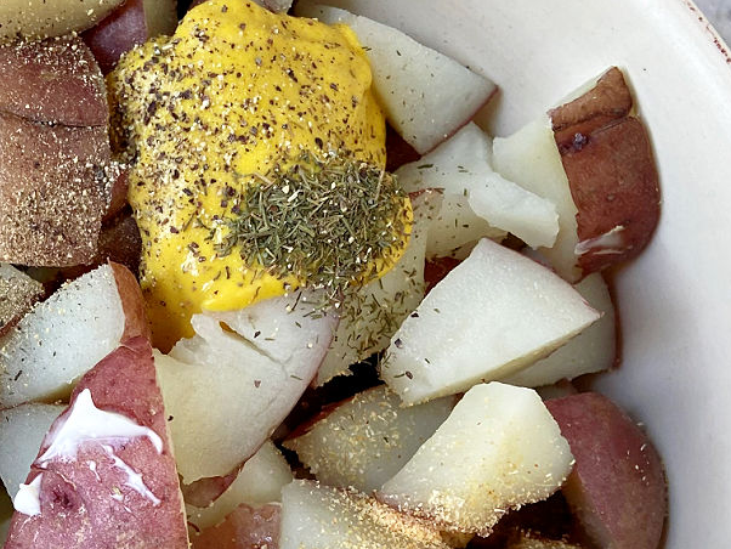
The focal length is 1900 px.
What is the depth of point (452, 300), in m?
0.318
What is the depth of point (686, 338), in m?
0.323
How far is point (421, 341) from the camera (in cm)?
32.0
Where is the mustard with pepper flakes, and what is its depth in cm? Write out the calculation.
Position in the image: (231, 142)
Edges: (153, 333), (293, 17)
Size in pixels = √((293 − 153)² + (333 − 17)²) = 346 px
Physical size ≈ 5.6 cm
Depth = focal length × physical size ÷ size in pixels = 1900 × 5.6 ÷ 346 = 30.8 cm
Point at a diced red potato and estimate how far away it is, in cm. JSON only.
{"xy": [105, 508], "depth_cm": 29.7}
